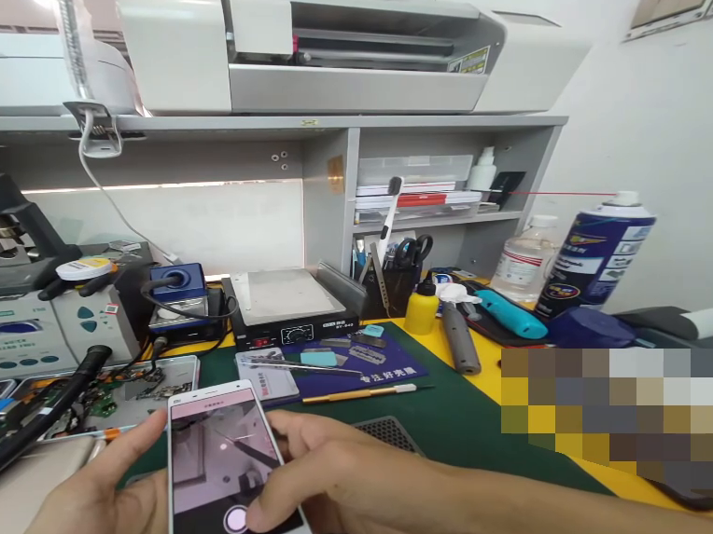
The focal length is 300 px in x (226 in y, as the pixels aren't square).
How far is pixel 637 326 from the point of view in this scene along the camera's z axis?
1.374ft

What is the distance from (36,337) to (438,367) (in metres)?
0.42

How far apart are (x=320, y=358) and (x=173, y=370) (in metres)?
0.17

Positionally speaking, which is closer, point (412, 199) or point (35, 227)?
point (35, 227)

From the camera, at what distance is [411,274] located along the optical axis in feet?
1.48

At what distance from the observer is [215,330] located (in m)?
0.35

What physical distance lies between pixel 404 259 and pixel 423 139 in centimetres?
29.3

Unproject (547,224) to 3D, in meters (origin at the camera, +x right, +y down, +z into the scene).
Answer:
(0.265, -0.082, 0.513)

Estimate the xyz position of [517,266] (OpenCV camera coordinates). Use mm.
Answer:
(232, -2, 527)

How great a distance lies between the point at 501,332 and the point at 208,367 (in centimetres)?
37.1

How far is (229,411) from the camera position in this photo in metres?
0.21

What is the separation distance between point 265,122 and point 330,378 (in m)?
0.38

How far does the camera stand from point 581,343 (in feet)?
1.37

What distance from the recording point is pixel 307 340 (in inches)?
14.53

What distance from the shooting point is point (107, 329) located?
10.23 inches

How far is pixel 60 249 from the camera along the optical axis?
0.28m

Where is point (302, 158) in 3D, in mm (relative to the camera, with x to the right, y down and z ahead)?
(-94, -249, 505)

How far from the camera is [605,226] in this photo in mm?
417

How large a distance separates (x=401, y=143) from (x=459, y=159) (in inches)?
4.24

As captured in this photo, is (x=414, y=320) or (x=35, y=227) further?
(x=414, y=320)
